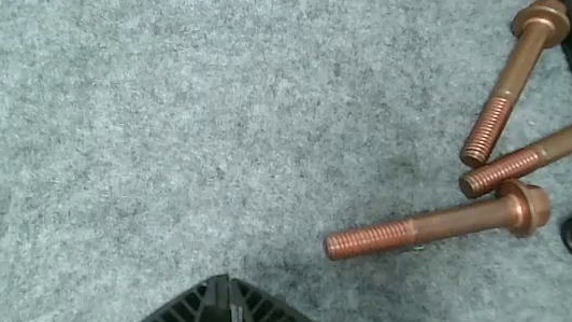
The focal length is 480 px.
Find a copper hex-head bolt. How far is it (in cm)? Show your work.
Pixel: (541, 26)
Edges: (461, 151), (557, 0)
Size in the image = √((557 − 461)² + (151 − 0)²) = 179 px
Physical size ≈ 7.2 cm
Depth = focal length × physical size / size in the image = 480 × 7.2 / 179 = 19.3 cm
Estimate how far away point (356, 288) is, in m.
0.165
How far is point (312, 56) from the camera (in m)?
0.196
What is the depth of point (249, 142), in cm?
18.2
